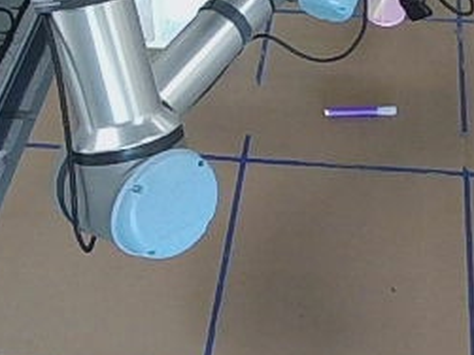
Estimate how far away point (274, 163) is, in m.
1.26
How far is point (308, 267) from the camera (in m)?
1.13
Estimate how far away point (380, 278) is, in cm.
112.2
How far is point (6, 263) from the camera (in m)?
1.13
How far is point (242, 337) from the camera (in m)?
1.06
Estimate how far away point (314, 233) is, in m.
1.17
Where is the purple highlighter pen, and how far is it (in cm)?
(372, 112), 131.6 cm
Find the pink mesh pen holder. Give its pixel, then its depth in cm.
(382, 12), 143.5 cm
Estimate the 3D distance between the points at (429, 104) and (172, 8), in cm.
55.9
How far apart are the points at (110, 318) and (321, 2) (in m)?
0.59
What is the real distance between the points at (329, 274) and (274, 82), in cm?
43.6
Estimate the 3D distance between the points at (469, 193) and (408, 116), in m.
0.20
